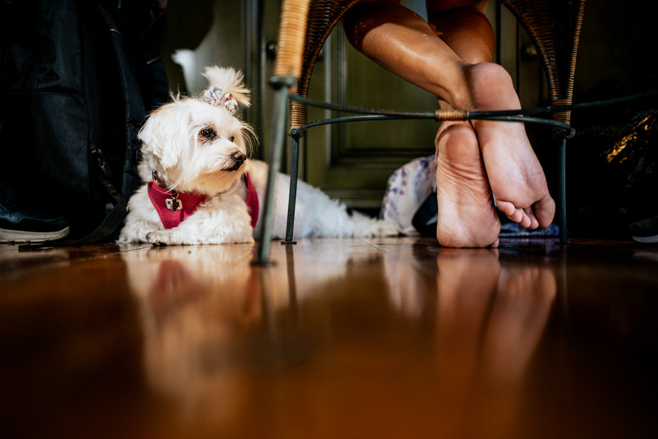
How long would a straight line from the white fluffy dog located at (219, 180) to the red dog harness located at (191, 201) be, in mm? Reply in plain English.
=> ~49 mm
